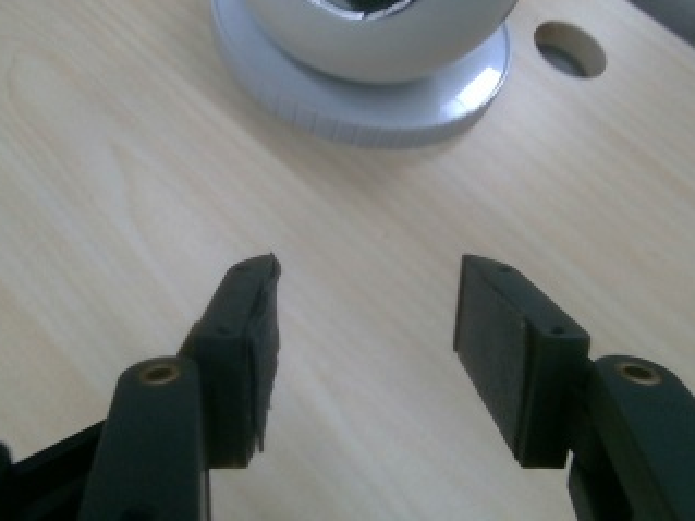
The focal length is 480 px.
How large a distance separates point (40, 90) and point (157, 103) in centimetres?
5.2

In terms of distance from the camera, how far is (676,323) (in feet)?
0.781

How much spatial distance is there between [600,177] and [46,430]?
28.5cm

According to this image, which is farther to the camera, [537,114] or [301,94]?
[537,114]

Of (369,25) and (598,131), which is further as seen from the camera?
(598,131)

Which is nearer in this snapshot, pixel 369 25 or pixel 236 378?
pixel 236 378

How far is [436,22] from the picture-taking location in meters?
0.180

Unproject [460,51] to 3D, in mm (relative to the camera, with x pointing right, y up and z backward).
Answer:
(46, 86, -196)

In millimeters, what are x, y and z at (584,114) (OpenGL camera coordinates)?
(140, 86, -286)

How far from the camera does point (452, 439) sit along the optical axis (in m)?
0.189

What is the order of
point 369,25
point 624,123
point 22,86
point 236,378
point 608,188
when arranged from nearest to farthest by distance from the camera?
point 236,378, point 369,25, point 22,86, point 608,188, point 624,123

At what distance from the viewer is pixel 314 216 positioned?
8.44 inches

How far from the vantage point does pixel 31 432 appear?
15.5 cm

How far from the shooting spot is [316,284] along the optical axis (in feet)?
0.661

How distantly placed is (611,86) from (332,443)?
278 mm

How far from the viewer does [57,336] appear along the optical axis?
16.9cm

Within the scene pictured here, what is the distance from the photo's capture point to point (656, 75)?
319 millimetres

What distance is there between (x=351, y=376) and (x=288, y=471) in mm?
43

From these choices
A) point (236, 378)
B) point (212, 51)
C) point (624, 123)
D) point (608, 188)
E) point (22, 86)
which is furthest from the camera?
point (624, 123)

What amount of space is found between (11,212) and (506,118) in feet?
0.808

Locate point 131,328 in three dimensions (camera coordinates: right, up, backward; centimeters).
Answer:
(-8.2, -2.6, -17.6)

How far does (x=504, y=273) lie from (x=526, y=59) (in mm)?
248

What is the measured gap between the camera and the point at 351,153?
234 mm
